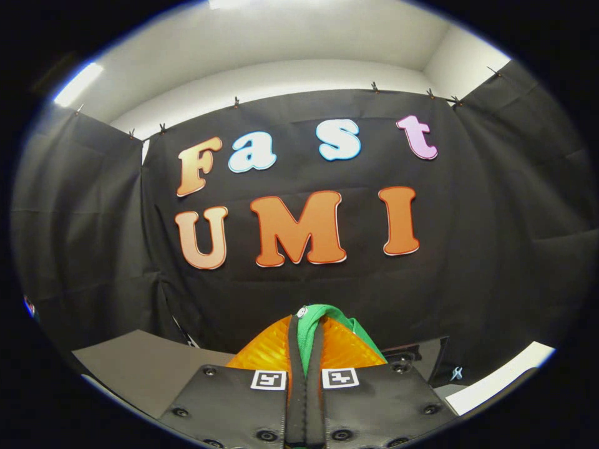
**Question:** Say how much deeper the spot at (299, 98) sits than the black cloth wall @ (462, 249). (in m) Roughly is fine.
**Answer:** The gap is 0.22 metres.

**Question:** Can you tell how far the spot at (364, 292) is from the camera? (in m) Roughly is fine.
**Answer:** About 0.81 metres.

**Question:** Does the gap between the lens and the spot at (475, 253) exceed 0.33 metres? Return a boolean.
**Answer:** true

